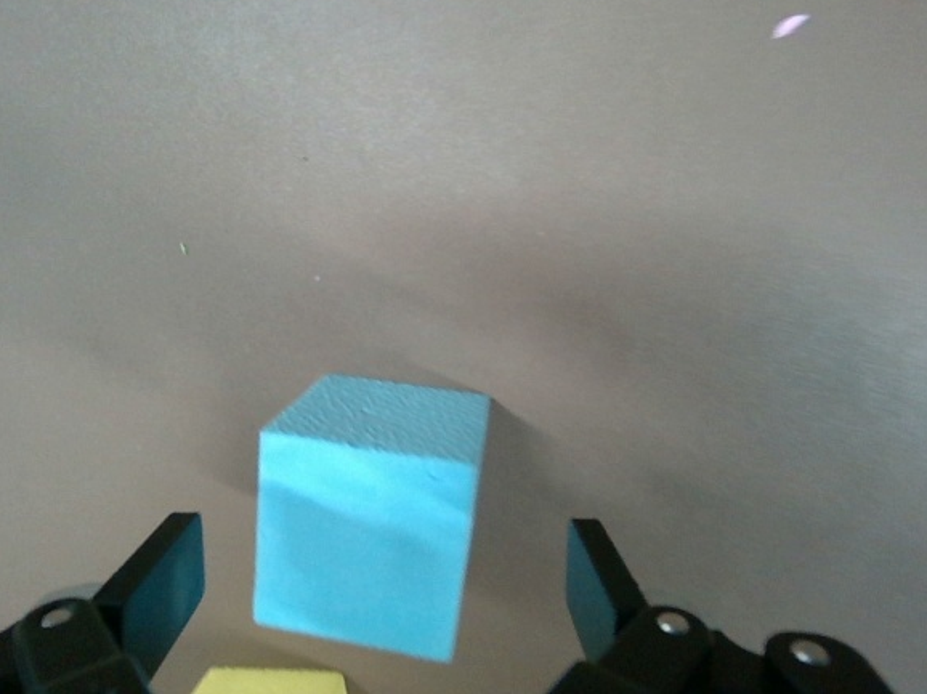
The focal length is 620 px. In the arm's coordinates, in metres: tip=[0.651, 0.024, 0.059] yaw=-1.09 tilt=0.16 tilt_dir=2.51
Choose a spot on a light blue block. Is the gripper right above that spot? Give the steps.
Light blue block: pixel (368, 462)
Going straight down, the gripper lands at: (386, 549)
Gap right in the picture ≈ -0.004 m
Gap up in the picture ≈ 0.025 m
Picture right, in the arm's axes = (cos(yaw), sin(yaw)) = (cos(-1.09), sin(-1.09)) = (0.462, -0.887)
Picture up, in the arm's axes = (-sin(yaw), cos(yaw)) = (0.887, 0.462)
Move = gap right × picture right + gap up × picture up = -0.004 × (0.462, -0.887) + 0.025 × (0.887, 0.462) = (0.020, 0.015) m
Goal = tip + move = (0.651, 0.024) + (0.020, 0.015) = (0.671, 0.039) m
Length of the move = √(0.020² + 0.015²) = 0.025 m
Lined up (within 0.02 m)? 0.025 ≥ 0.02, so no
